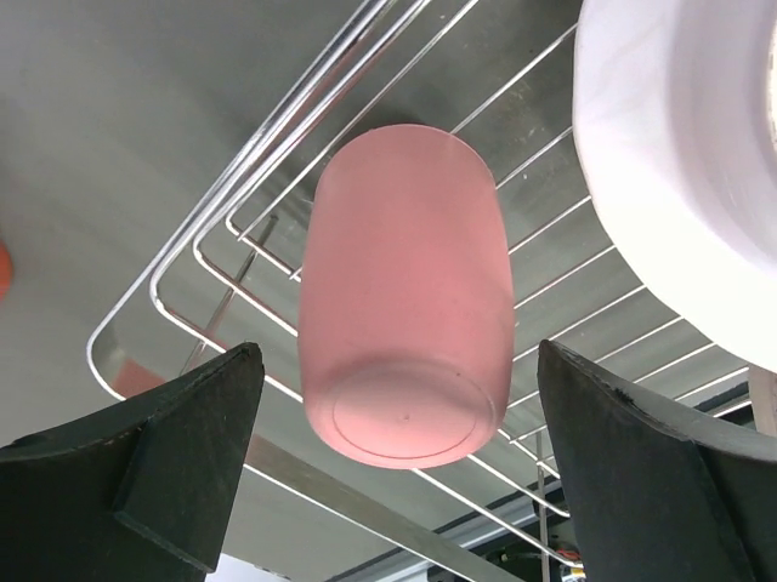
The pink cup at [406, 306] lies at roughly 11.7 centimetres from the camera.
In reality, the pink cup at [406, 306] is 6.2 centimetres wide.
